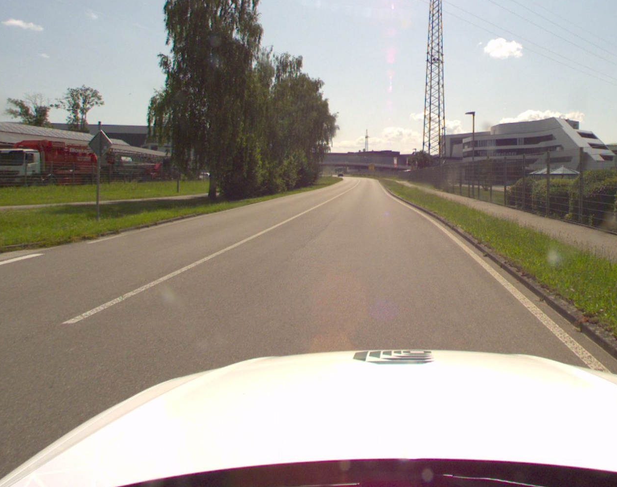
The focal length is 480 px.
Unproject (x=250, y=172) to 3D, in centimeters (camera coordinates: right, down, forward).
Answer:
(-363, -463, 3193)

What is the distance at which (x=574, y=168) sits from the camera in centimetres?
1224

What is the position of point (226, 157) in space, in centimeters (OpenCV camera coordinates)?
(-471, -515, 2928)

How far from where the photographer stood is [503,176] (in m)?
19.5

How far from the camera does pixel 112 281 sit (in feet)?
25.8

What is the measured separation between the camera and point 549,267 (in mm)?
6277

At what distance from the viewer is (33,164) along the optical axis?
38.4 meters

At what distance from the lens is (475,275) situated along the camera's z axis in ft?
22.2

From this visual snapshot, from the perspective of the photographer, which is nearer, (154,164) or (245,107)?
(245,107)

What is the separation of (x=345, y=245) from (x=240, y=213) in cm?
1051

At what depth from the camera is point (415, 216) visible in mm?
16408

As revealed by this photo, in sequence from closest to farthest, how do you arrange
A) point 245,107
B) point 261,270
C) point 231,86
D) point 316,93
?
1. point 261,270
2. point 231,86
3. point 245,107
4. point 316,93

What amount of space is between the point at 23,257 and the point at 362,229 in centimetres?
738

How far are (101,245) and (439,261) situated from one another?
7738 mm

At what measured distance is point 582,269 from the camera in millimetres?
5937

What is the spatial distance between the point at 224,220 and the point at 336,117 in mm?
54733

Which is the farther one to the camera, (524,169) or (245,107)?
(245,107)

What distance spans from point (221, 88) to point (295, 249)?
1854 cm

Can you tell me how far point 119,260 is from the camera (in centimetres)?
960

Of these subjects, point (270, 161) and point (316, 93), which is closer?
point (270, 161)

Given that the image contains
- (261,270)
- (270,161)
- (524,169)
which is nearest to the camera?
(261,270)

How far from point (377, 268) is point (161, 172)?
51.7 metres

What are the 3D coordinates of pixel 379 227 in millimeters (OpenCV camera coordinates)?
(2026, -444, 13371)
